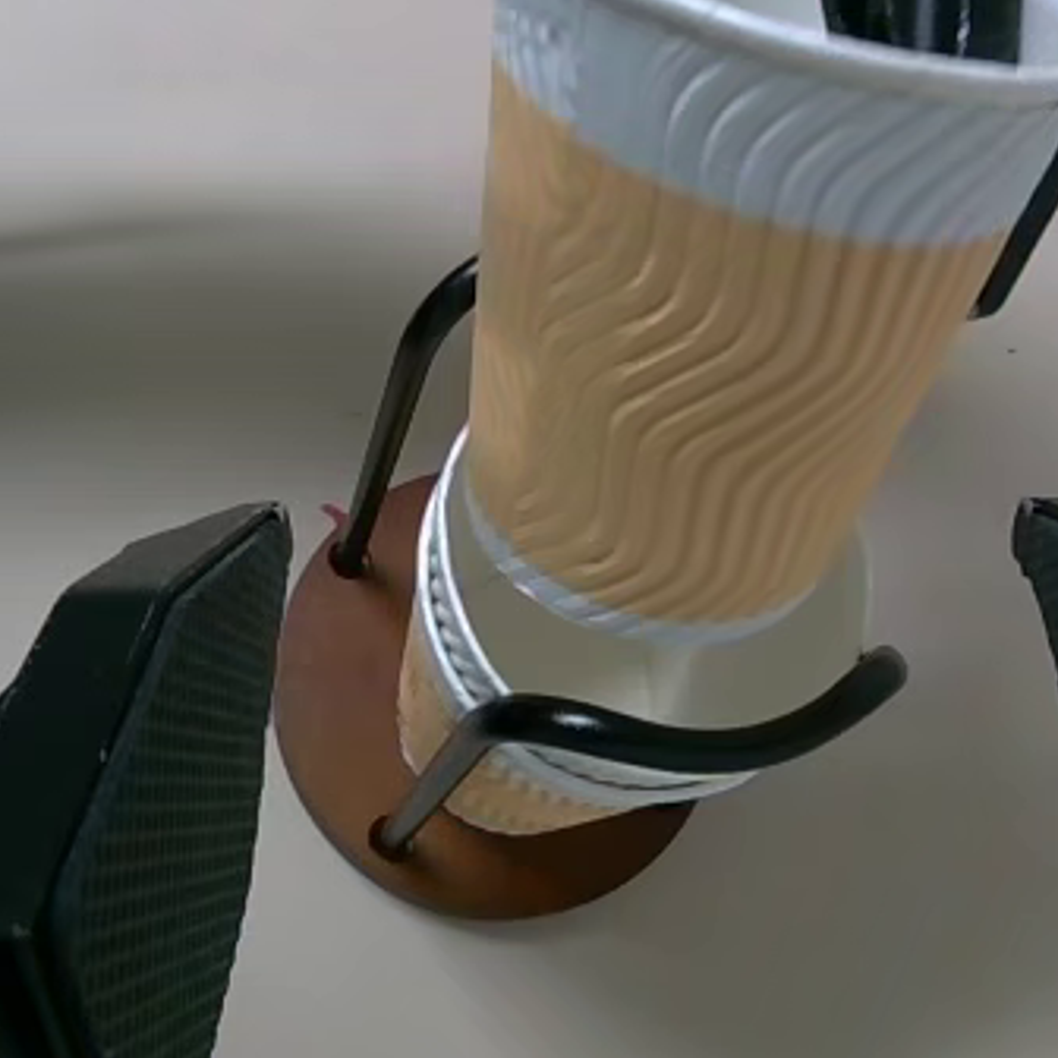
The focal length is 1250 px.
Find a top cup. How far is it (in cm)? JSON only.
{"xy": [750, 209], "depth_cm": 12.2}
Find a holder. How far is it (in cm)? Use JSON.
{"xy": [373, 807], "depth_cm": 27.6}
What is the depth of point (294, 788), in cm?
27.8
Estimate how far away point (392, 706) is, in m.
0.285
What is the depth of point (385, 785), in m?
0.278
